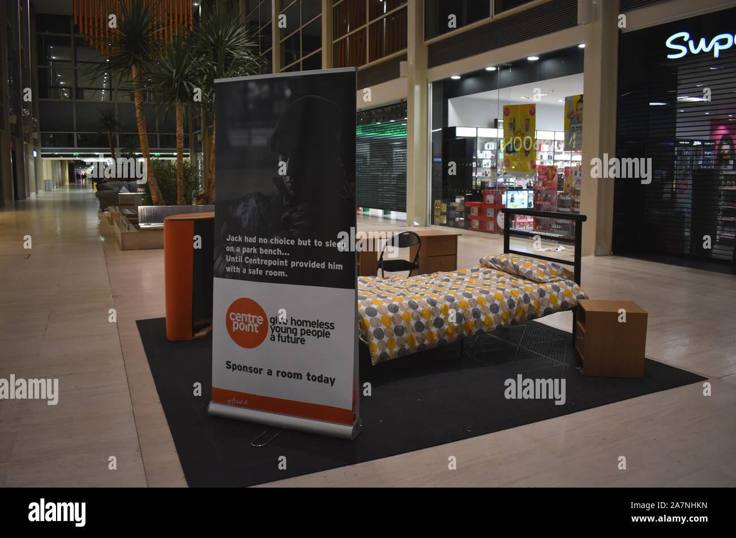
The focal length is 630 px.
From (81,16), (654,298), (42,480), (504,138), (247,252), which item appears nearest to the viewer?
(42,480)

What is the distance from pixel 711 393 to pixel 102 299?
5.41 metres

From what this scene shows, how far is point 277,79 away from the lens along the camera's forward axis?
2996 mm

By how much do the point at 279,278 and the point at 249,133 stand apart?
2.40 feet

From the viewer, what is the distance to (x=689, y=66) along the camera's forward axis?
7.94 metres

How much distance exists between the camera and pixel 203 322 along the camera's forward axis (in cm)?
502

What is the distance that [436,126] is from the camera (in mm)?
13414

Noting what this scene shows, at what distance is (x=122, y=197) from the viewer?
1538 centimetres

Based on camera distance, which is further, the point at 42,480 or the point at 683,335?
the point at 683,335

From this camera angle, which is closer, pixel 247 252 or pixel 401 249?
pixel 247 252

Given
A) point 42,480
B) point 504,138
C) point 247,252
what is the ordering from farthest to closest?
point 504,138 > point 247,252 > point 42,480

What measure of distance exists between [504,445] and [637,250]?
6860 millimetres

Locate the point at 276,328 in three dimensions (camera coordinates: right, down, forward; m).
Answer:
(-0.46, 0.30, 3.12)

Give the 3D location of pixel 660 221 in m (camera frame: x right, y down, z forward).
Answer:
(3.98, -0.65, 8.52)

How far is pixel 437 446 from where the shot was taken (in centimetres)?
294

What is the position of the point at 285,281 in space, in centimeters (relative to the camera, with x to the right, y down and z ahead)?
(-40, 6, 305)

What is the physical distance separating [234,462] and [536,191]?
9.25 metres

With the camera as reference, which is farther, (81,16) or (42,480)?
(81,16)

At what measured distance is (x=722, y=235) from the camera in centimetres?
774

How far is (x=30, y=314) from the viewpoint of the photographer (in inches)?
220

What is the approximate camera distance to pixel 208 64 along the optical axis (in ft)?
34.3

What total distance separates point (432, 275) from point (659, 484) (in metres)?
2.82

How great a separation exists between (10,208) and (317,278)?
20.2 m
